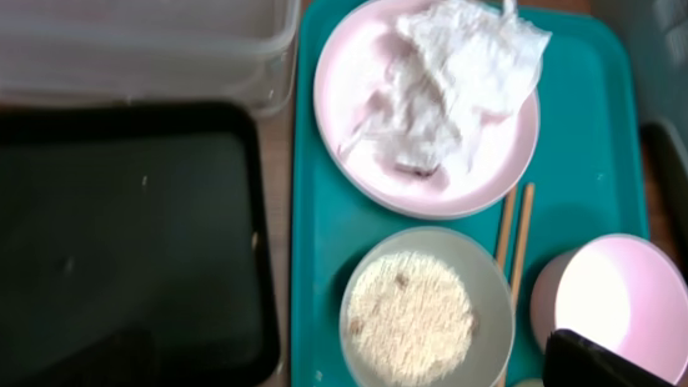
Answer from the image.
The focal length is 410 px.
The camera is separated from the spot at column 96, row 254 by 10.8 in.
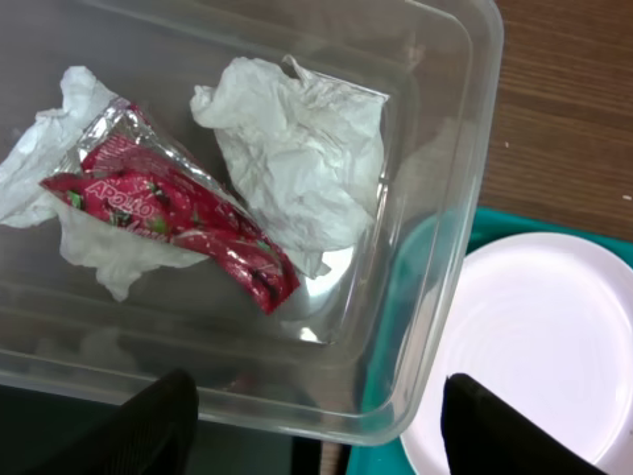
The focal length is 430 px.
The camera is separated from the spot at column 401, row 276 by 10.0 in.
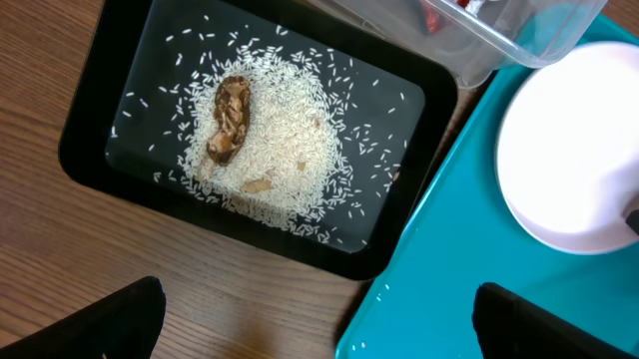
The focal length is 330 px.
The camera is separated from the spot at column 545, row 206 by 12.0 in.
